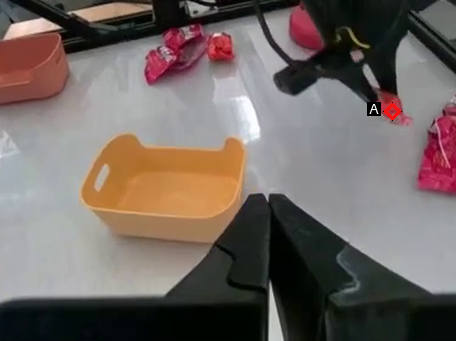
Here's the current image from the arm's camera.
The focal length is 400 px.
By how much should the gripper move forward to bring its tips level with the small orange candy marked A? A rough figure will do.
About 0.31 m, forward only.

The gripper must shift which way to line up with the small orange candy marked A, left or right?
I'm going with right.

